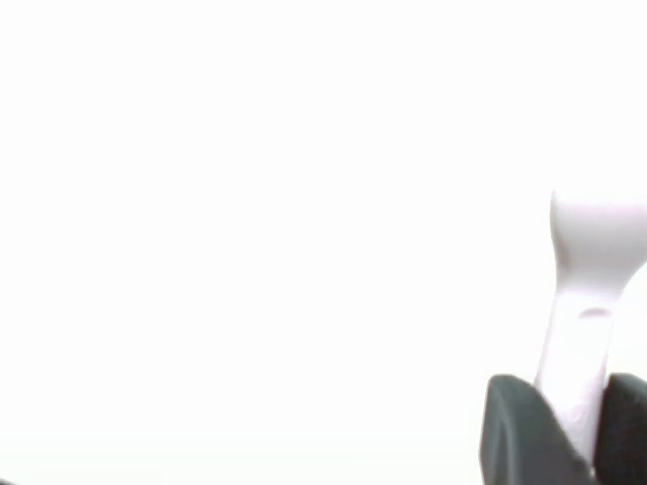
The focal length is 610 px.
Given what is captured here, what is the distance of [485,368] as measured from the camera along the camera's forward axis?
38.7 cm

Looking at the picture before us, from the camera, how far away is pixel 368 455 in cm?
42.1

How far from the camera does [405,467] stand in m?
0.413

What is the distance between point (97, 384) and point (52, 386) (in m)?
0.044

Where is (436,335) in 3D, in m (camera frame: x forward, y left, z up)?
(0.394, -0.074, -0.052)

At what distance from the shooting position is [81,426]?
0.497m

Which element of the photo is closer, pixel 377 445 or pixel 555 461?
pixel 555 461

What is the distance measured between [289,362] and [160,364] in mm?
105

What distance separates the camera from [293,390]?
433mm

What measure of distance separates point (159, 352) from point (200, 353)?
3.5cm

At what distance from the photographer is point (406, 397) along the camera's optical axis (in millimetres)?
407

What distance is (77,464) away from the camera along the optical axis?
504mm

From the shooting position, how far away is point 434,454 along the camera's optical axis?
1.329ft

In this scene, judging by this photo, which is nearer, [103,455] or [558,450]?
[558,450]

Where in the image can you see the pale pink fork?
(591, 274)

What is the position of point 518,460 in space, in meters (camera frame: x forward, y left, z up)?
(0.085, -0.027, -0.028)

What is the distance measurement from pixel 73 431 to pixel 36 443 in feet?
0.130
